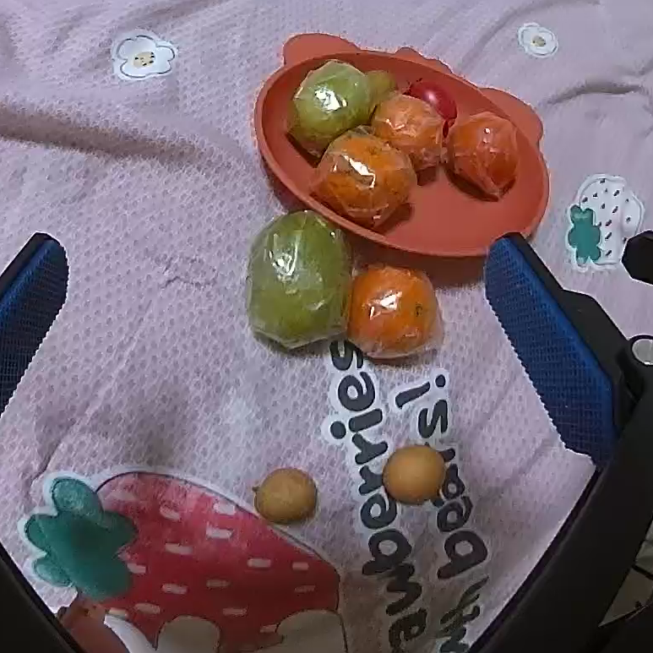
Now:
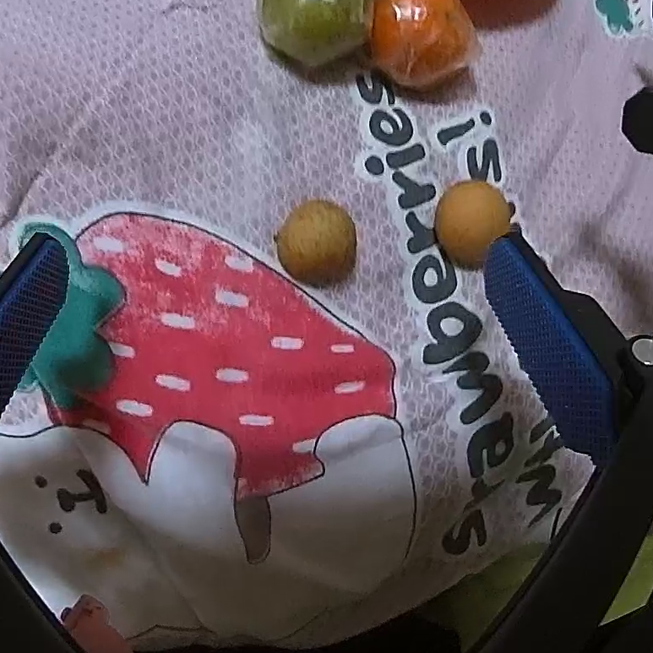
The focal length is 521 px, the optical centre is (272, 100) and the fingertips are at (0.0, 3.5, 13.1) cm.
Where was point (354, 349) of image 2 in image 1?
[309, 566]
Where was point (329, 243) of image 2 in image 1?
[294, 503]
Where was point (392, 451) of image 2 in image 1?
[333, 632]
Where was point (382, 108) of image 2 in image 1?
[350, 373]
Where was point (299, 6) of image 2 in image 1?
[284, 311]
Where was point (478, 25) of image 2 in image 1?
[448, 288]
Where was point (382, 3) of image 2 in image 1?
[359, 292]
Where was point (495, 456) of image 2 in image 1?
[410, 634]
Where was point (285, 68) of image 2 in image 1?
[268, 345]
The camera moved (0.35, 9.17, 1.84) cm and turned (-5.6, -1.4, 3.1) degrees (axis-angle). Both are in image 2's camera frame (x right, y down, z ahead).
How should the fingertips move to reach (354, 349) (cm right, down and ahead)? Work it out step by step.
In image 1: (309, 566)
Lens distortion: too large to triangulate
Depth ~ 13.8 cm
Right of the camera ~ 2.4 cm
Down from the camera ~ 7.2 cm
Offset = (right, down, depth) - fingertips = (2.4, 7.2, 13.8) - (0.0, 3.5, 13.1) = (2.4, 3.7, 0.7) cm
Would the fingertips close on that exact spot? no
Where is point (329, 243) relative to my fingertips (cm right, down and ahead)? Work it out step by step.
In image 1: (294, 503)
Lens distortion: too large to triangulate
Depth ~ 14.4 cm
Right of the camera = (x - centre x) * depth / focal length = (329 - 272) * 14.4 / 521 = 1.6 cm
Down from the camera = (y - centre y) * depth / focal length = (243 - 100) * 14.4 / 521 = 4.0 cm
Offset = (right, down, depth) - fingertips = (1.6, 4.0, 14.4) - (0.0, 3.5, 13.1) = (1.6, 0.5, 1.3) cm
Would the fingertips close on that exact spot? maybe
